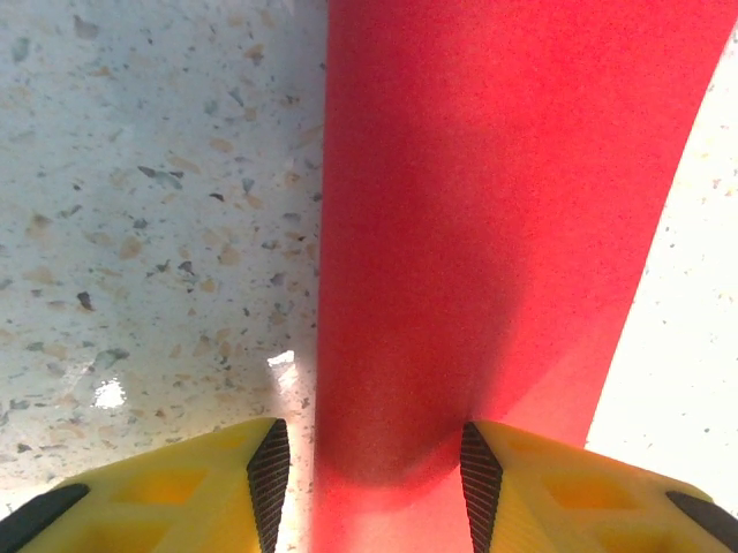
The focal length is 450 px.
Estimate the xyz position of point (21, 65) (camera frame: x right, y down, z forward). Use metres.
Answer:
(-0.049, -0.030, 0.063)

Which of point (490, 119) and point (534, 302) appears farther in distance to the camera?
point (534, 302)

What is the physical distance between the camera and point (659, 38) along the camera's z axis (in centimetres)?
8.0

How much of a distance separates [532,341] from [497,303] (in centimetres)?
1.6

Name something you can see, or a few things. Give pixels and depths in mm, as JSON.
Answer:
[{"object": "paper", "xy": [484, 230], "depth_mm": 75}]

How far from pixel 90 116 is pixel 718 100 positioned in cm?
13.0

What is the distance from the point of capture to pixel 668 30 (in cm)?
8.1

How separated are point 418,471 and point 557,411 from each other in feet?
0.127

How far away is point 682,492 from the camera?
0.061 metres

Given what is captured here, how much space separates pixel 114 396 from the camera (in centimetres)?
8.6

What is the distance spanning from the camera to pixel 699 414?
0.492 ft

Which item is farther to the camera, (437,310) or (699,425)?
(699,425)

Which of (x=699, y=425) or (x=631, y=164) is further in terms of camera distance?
(x=699, y=425)

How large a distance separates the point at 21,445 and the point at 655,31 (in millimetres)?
139

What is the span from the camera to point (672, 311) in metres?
0.126

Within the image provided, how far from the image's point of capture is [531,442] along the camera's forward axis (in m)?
0.077

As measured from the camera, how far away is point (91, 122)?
0.224ft

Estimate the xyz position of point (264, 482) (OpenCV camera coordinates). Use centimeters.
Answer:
(-1.8, 3.6, 7.8)
